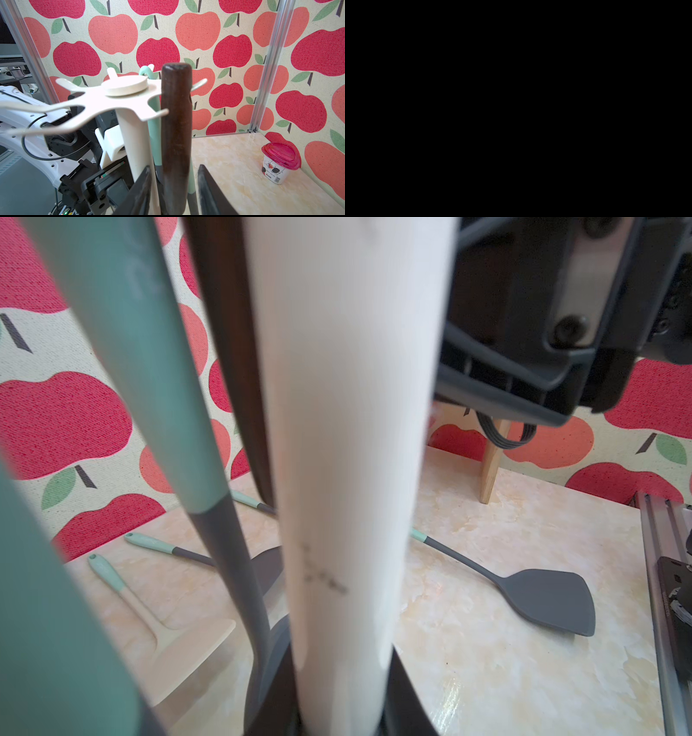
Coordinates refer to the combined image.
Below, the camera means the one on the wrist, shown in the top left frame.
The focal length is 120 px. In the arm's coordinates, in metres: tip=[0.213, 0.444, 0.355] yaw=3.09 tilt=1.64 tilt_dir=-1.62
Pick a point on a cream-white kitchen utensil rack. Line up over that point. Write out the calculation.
Cream-white kitchen utensil rack: pixel (123, 87)
Going straight down, the gripper lands at: (173, 172)
Error right in the image ≈ -0.028 m
Error up in the image ≈ -0.005 m (as if seen from straight overhead; perspective puts the point's pixel above the landing spot)
Image right, in the arm's axes = (cos(yaw), sin(yaw)) = (cos(3.09), sin(3.09)) = (-0.999, 0.052)
Image up, in the arm's axes = (-sin(yaw), cos(yaw)) = (-0.052, -0.999)
Move = error right × image right + error up × image up = -0.028 × (-0.999, 0.052) + (-0.005) × (-0.052, -0.999) = (0.028, 0.004) m
Goal = tip + move = (0.213, 0.444) + (0.028, 0.004) = (0.241, 0.448) m
Length of the move = √(0.028² + 0.004²) = 0.028 m
Lined up before the move (within 0.02 m)? 0.028 ≥ 0.02, so no
